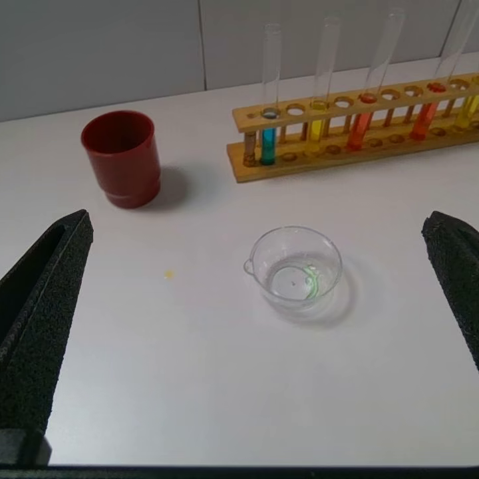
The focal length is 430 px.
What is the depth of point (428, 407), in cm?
36.0
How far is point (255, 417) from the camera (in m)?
0.361
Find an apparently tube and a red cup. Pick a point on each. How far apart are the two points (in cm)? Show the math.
Apparently tube: at (394, 20), depth ≈ 63.2 cm
Red cup: at (116, 137), depth ≈ 51.6 cm
Difference across the image ≈ 43.2 cm
Depth difference = 63.2 − 51.6 = 11.6 cm
Straight-line distance = √(difference across the image² + depth difference²) = √(43.2² + 11.6²) = 44.7 cm
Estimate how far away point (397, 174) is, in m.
0.530
